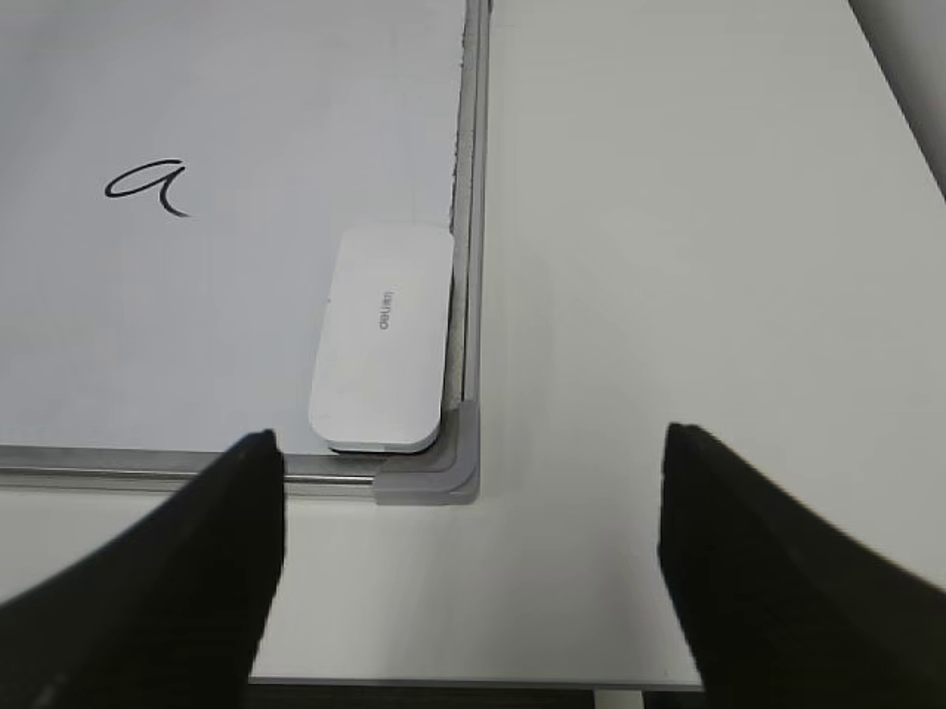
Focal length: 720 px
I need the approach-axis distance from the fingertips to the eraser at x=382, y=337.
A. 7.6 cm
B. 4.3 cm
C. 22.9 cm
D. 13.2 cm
C

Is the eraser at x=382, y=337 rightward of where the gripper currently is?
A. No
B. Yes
A

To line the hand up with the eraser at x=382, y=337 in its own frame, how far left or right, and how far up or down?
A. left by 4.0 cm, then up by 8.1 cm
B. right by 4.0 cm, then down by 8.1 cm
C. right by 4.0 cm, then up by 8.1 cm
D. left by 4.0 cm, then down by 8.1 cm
D

